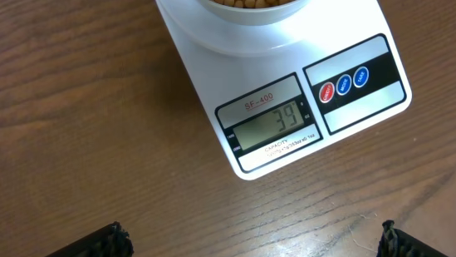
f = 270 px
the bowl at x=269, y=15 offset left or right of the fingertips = 0.3 in right.
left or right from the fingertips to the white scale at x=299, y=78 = Right.
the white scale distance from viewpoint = 8.0 in.
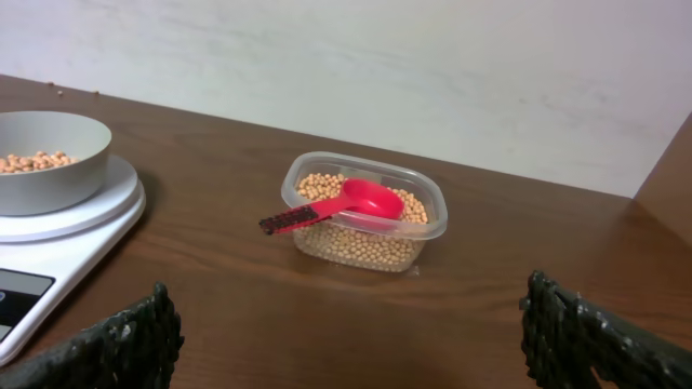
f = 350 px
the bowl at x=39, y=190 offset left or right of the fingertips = 8.9 in left.
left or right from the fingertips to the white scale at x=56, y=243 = Left.
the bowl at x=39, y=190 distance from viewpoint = 10.2 in.
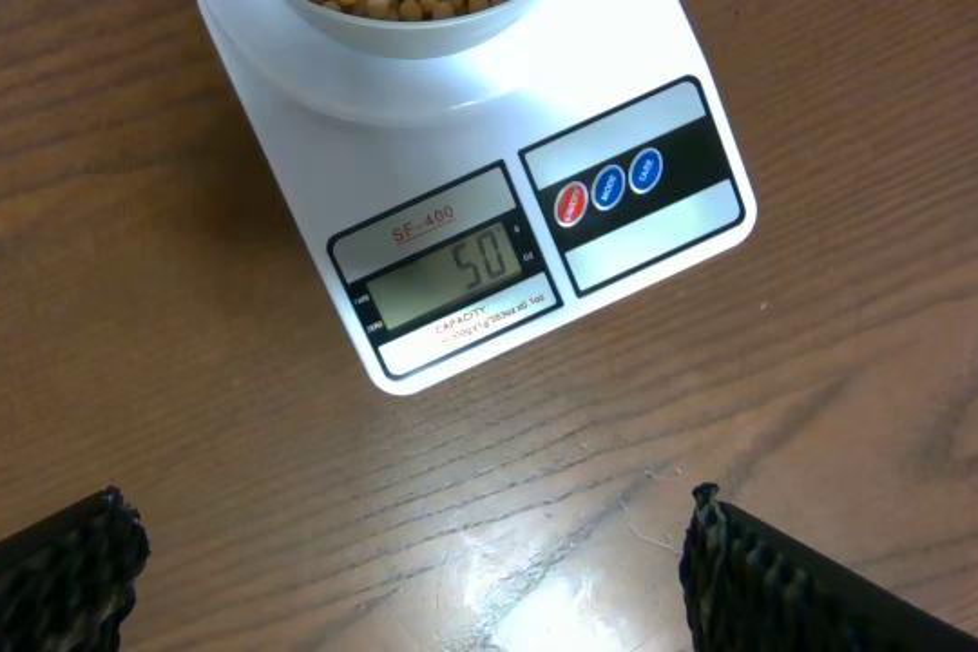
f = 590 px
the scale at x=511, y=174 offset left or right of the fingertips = 1.3 in right.
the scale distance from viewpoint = 8.0 in.
